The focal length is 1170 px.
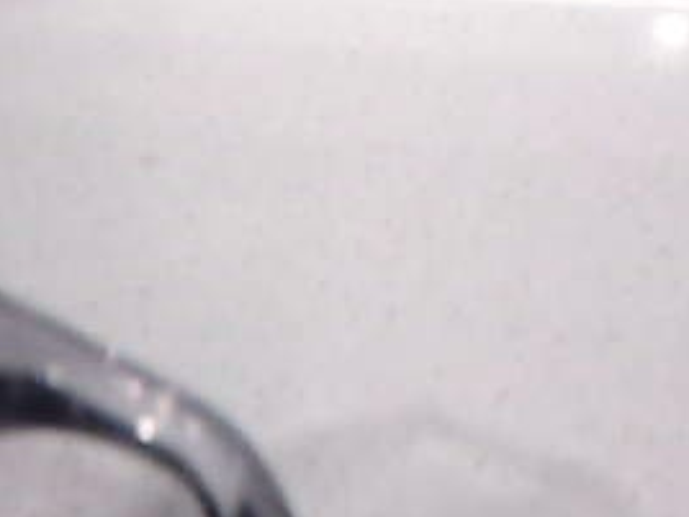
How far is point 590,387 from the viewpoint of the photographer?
20.4cm

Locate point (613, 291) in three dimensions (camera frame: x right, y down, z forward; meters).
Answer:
(0.051, 0.006, 0.223)

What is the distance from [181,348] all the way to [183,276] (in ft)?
0.062

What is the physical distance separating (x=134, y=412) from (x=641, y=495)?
0.271 feet

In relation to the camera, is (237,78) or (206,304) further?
(237,78)

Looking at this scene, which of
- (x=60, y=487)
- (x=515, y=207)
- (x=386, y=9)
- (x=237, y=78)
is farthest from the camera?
(x=386, y=9)

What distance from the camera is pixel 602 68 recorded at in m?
0.284

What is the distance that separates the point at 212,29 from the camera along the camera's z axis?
0.291 metres

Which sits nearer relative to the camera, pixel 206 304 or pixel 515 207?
pixel 206 304

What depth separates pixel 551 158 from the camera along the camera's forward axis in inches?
10.06

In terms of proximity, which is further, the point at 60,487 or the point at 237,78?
the point at 237,78

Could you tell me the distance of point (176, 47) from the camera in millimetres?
284

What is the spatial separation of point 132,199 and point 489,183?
75 millimetres

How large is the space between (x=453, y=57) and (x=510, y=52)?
15 mm

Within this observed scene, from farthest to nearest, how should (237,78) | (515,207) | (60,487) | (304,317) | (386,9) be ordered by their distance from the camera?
1. (386,9)
2. (237,78)
3. (515,207)
4. (304,317)
5. (60,487)

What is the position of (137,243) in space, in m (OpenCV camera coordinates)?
(-0.040, -0.003, 0.228)

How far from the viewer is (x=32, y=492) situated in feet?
0.587

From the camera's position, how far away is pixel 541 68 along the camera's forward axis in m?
0.283

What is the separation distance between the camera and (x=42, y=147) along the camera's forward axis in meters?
0.251

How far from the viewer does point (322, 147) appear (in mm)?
255

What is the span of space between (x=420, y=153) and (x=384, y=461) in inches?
3.35

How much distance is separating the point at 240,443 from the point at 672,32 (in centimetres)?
17.2

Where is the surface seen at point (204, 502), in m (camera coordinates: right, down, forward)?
(-0.021, 0.037, 0.181)
